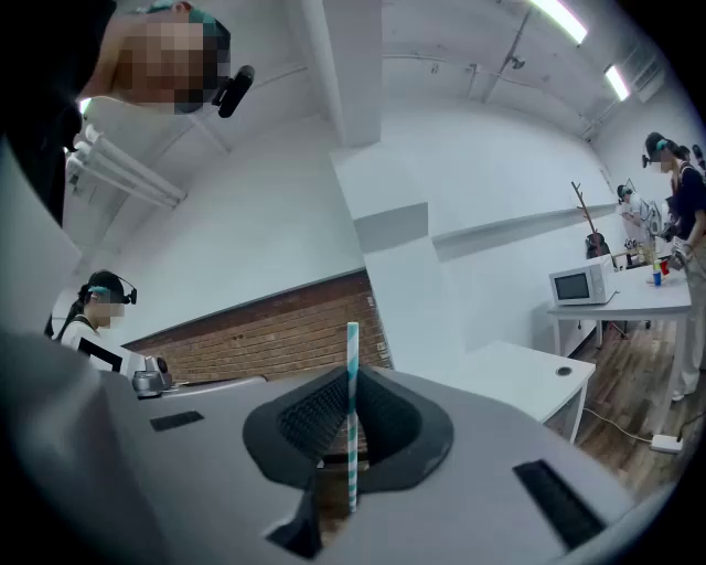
> please estimate depth for the point at (x=346, y=301)
Measure in cm. No need to be exact.
107
> How far back from the lens is the point at (x=356, y=306)? Measure in cm. No need to be exact.
107
> how far is the point at (x=325, y=345) from the point at (x=400, y=311) in real life
Measure in cm. No need to be exact.
54
> Which lies at the greater depth: the point at (x=400, y=311) or the point at (x=313, y=249)?
point at (x=313, y=249)
